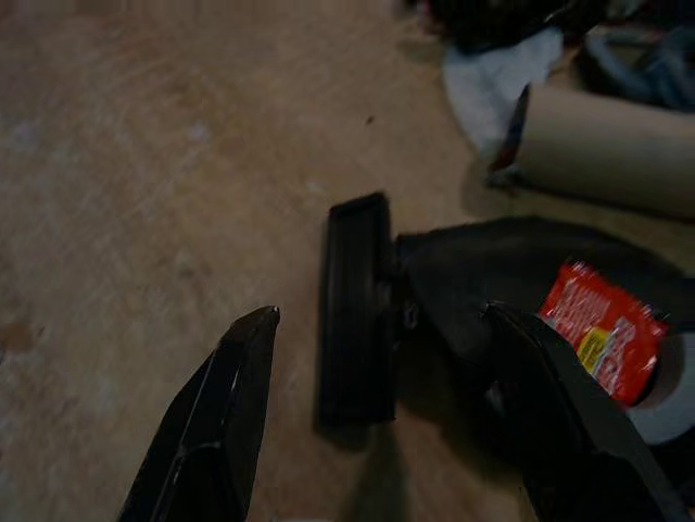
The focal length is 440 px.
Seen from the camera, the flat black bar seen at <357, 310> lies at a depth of fourteen centimetres.
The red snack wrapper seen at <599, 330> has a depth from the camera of thirteen centimetres.
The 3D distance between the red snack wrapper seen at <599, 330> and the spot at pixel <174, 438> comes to twelve centimetres.
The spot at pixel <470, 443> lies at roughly thirteen centimetres from the camera.
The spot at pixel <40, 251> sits sixteen centimetres from the camera.
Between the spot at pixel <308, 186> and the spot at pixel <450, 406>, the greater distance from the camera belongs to the spot at pixel <308, 186>.
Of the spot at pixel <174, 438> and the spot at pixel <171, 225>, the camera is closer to the spot at pixel <174, 438>.
